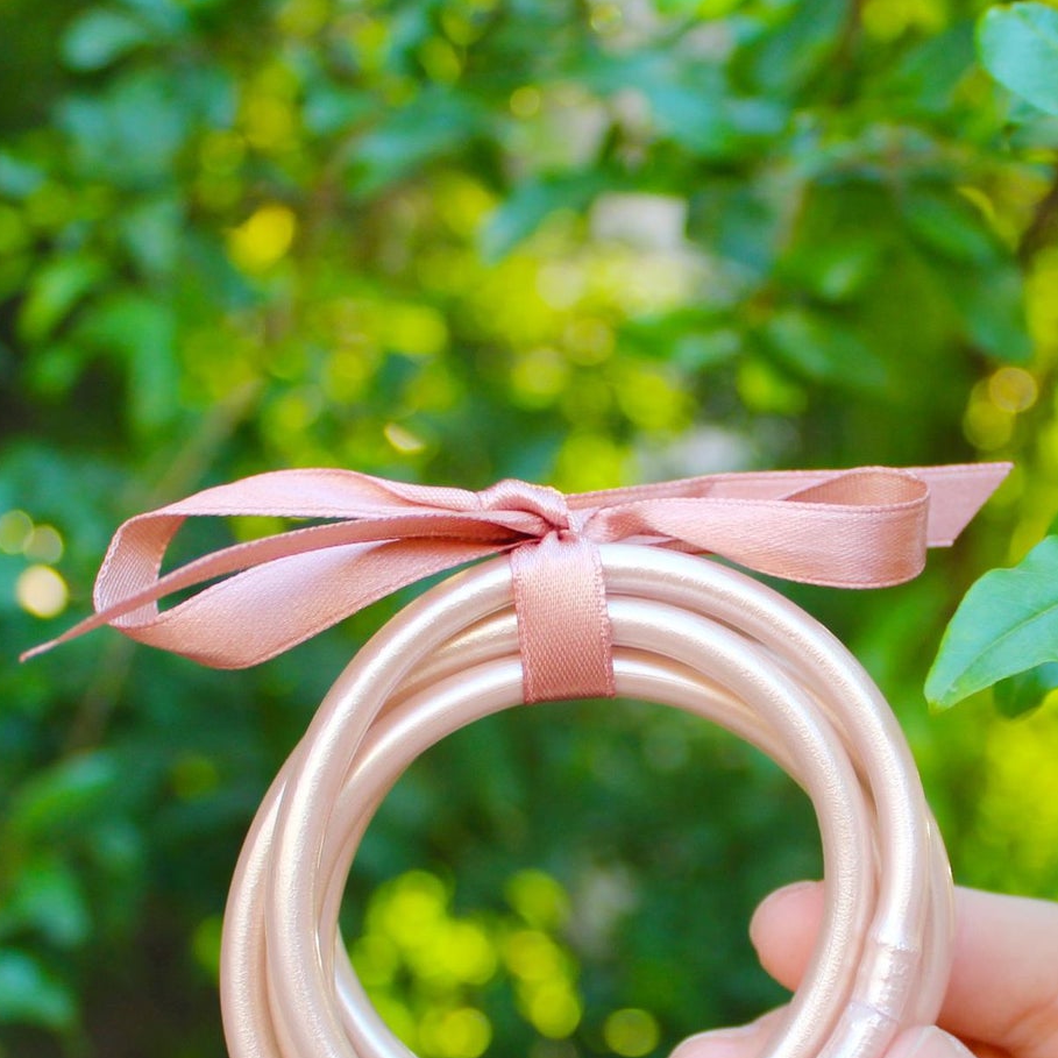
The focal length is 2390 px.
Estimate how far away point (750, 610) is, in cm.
24.8
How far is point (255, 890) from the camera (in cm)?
24.8
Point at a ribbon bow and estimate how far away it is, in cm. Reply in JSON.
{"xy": [522, 529], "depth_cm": 24.8}
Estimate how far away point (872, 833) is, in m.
0.248
